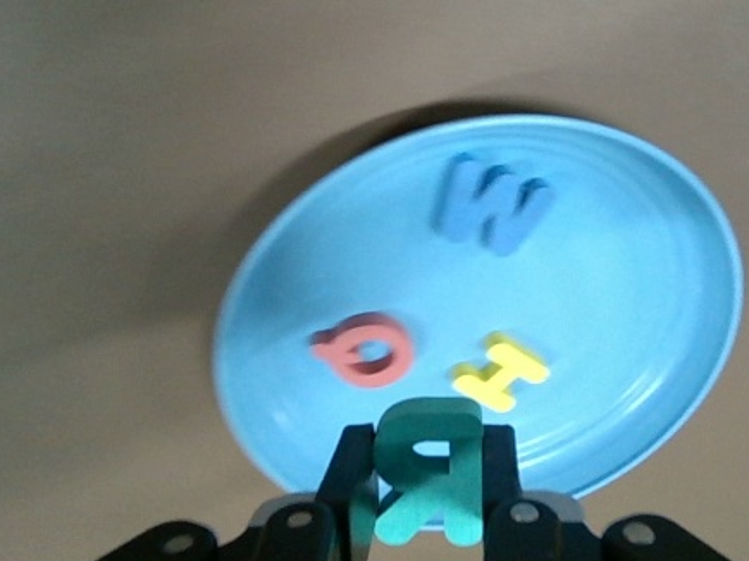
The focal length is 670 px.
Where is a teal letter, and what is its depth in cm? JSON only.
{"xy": [431, 486], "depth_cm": 14.8}
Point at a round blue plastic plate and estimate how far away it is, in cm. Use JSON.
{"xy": [624, 288], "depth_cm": 26.7}
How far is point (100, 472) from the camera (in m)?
0.274
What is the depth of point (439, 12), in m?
0.205
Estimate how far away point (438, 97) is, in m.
0.219
